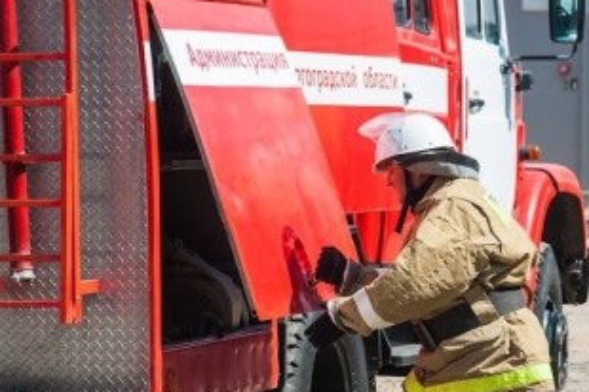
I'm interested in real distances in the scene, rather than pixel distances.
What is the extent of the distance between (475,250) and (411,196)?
738 mm

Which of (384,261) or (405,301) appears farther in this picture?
(384,261)

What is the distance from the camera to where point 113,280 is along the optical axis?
13.5m

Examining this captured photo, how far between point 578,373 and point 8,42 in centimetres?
1522

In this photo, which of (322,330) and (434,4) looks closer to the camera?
(322,330)

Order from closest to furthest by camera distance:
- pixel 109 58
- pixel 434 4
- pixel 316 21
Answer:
pixel 109 58 < pixel 316 21 < pixel 434 4

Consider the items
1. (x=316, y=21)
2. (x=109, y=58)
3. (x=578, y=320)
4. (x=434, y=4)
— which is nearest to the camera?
(x=109, y=58)

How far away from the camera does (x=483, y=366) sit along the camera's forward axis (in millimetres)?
14241

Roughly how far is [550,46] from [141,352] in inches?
1242

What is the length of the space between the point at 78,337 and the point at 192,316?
68.7 inches

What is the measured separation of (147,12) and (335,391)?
3972 mm

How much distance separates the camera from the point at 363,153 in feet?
57.0

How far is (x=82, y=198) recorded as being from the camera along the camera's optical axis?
13.5 meters

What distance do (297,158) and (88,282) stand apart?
190 cm

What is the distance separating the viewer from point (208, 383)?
567 inches

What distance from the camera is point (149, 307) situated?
44.2 ft

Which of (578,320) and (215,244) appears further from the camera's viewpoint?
(578,320)

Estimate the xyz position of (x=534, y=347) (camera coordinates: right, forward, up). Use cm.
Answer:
(84, 1446, -53)

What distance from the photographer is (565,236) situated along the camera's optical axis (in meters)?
24.1

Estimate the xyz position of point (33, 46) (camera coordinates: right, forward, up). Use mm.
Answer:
(-839, 13379, 479)

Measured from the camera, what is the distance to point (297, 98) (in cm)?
1544

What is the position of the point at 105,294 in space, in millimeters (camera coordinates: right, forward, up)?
(-612, 13464, -317)

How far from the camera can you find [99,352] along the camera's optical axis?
13.5m
